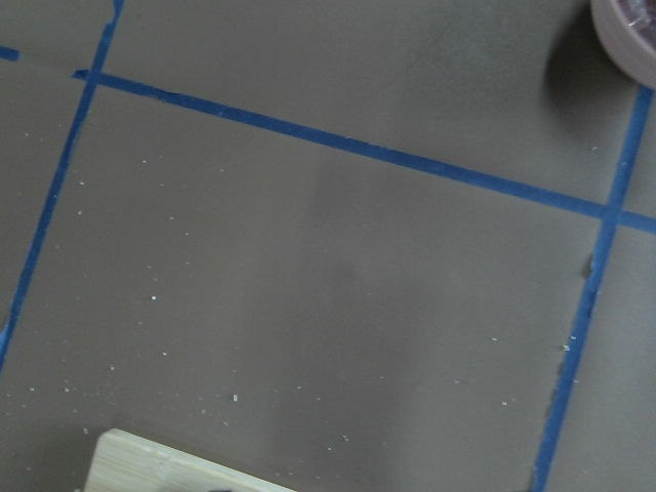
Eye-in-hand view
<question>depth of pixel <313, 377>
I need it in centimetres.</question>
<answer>The distance from the camera to pixel <313, 377> is 34.2 cm.</answer>
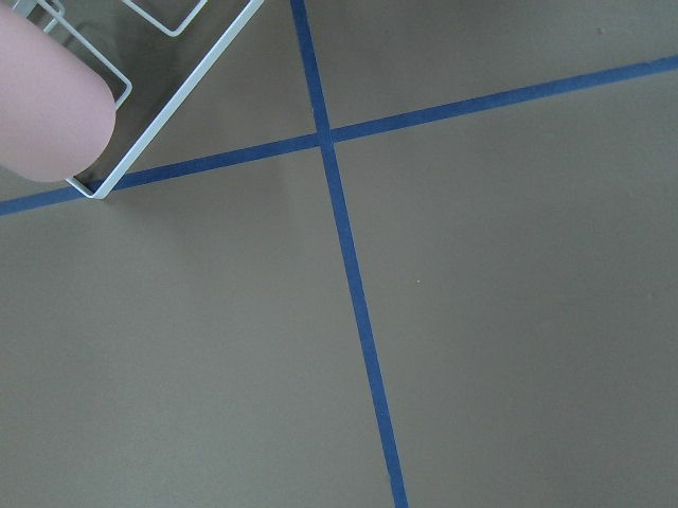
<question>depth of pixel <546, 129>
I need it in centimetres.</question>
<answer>The distance from the camera to pixel <546, 129> is 35.2 cm.</answer>
